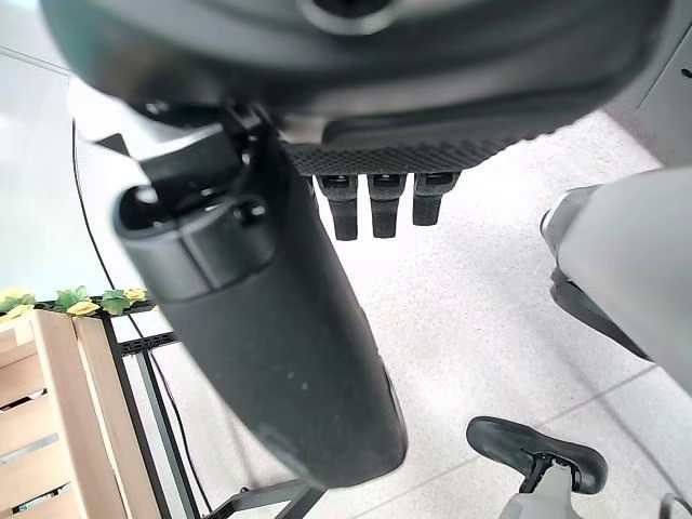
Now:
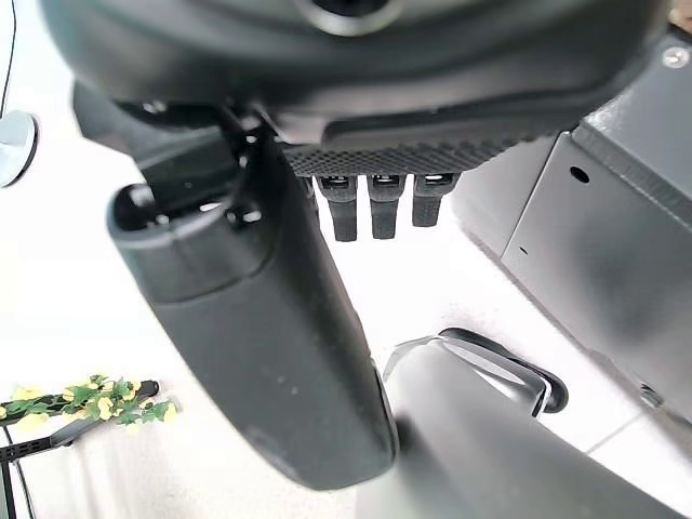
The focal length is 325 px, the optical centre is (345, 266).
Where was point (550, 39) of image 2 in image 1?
on the gripper
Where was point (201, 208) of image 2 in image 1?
moved
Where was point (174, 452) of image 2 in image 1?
hidden
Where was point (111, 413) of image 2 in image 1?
hidden
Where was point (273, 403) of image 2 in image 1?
moved
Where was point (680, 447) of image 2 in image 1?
out of view
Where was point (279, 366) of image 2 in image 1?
moved
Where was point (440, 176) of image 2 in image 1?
on the gripper
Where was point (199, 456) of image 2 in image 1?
hidden
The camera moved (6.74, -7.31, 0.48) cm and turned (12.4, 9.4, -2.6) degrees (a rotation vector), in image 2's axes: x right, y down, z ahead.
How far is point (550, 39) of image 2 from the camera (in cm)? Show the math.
Match in image 1: it moves with the camera, so can't triangulate
Depth by eye ≈ 4.3 cm
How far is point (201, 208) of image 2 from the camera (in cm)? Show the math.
Match in image 1: it moved, so can't triangulate
Depth by eye ≈ 5.7 cm
